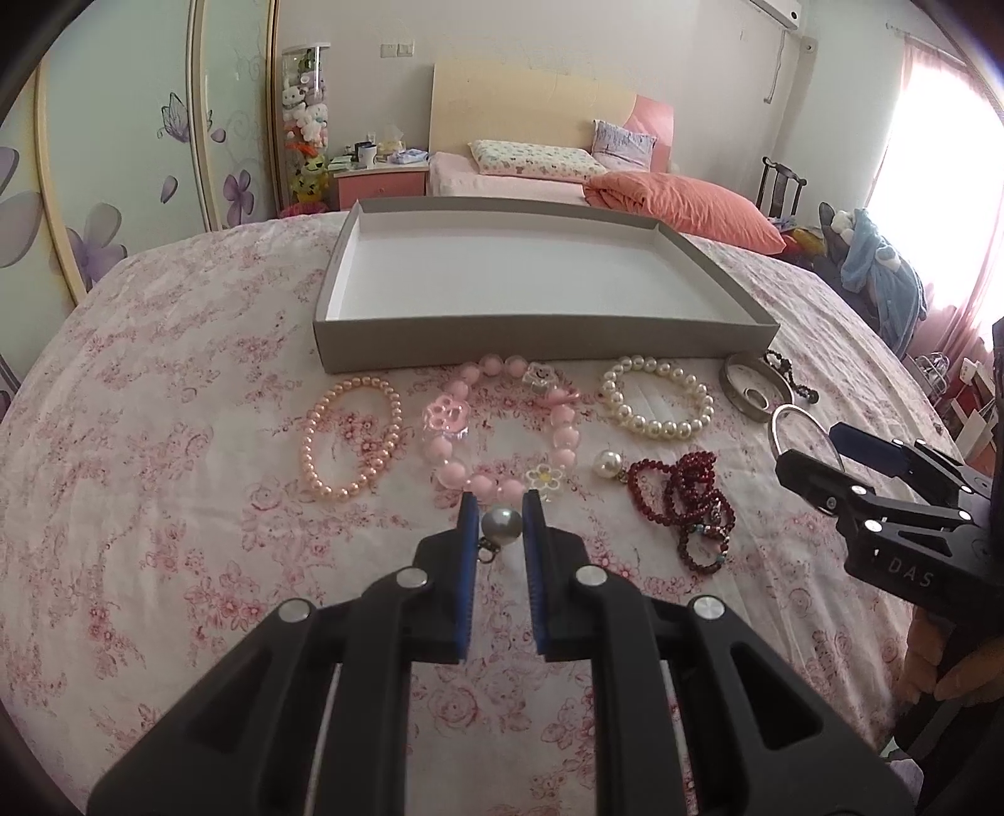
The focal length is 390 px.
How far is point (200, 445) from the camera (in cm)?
15.2
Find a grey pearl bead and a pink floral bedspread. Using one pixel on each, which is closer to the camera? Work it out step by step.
Grey pearl bead: pixel (500, 525), depth ~ 11.6 cm
Pink floral bedspread: pixel (179, 466), depth ~ 14.2 cm
Depths: 11.6 < 14.2
Closer: grey pearl bead
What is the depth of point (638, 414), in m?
0.203
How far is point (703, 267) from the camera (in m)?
0.318
